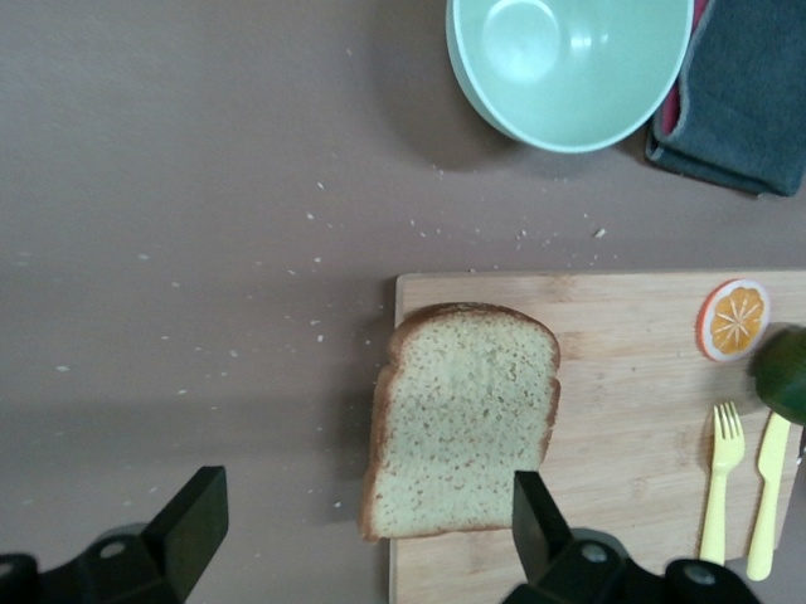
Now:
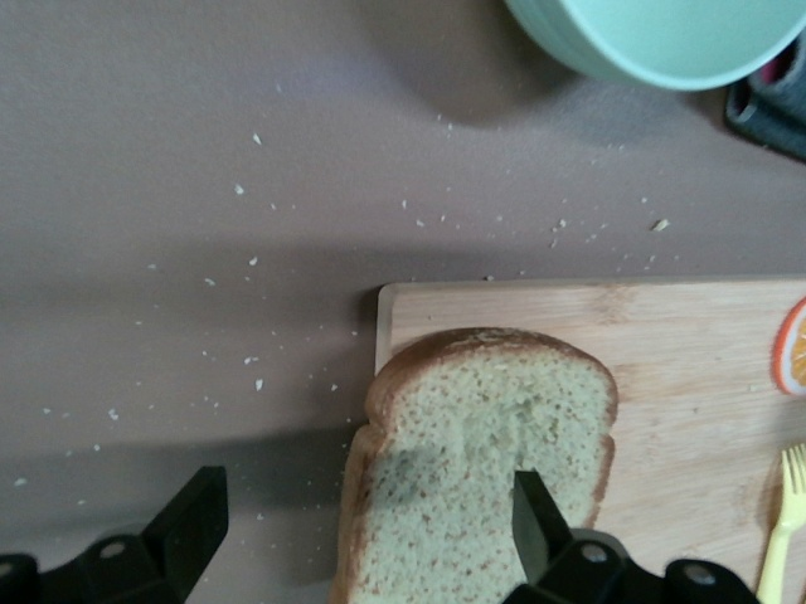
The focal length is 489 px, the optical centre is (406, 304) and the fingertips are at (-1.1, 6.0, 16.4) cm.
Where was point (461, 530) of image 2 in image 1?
[450, 436]
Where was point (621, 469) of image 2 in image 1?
[574, 410]
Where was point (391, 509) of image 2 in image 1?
[403, 416]
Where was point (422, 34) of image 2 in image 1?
[422, 115]
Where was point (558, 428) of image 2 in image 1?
[516, 370]
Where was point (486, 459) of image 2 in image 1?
[466, 388]
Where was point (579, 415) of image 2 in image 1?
[531, 362]
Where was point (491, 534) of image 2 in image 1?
[472, 441]
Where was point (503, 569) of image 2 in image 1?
[481, 468]
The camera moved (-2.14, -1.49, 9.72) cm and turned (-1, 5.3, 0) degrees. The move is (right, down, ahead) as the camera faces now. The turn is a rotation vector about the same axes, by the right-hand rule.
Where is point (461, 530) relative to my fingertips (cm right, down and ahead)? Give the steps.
In image 1: (450, 436)
Lens distortion: small
Without the rotation = (450, 436) rotated by (1, -5.3, 0) degrees = (405, 426)
Parallax in y = 426 - 530 = -104 px
Pixels from centre = 426 - 304 = 122 px
Depth = (focal length * move down - pixels from centre * move ahead) / parallax = (489 * (-1.49) - 122 * 9.72) / (-104) = (-728.61 - 1185.84) / (-104) = -1914.45 / (-104) = 18.4 cm
Right of the camera = (x - centre x) * depth / focal length = (461 - 406) * 18.4 / 489 = 2.1 cm
Down from the camera = (y - centre y) * depth / focal length = (530 - 304) * 18.4 / 489 = 8.5 cm
From the fingertips = (right, down, depth) - fingertips = (2.1, 8.5, 18.4) - (-1.1, 6.0, 16.4) = (3.2, 2.5, 2.0) cm
Between the fingers? no
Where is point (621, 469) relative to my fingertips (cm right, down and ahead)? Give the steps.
In image 1: (574, 410)
Lens distortion: small
Without the rotation = (574, 410) rotated by (1, -5.3, 0) degrees = (524, 398)
Parallax in x = 524 - 621 = -97 px
Pixels from centre = 524 - 406 = 118 px
Depth = (focal length * move right - pixels from centre * move ahead) / parallax = (489 * (-2.14) - 118 * 9.72) / (-97) = (-1046.46 - 1146.96) / (-97) = -2193.42 / (-97) = 22.6 cm
Right of the camera: about 10.1 cm
Down from the camera: about 7.8 cm
From the fingertips = (right, down, depth) - fingertips = (10.1, 7.8, 22.6) - (-1.1, 6.0, 16.4) = (11.2, 1.8, 6.2) cm
Between the fingers? no
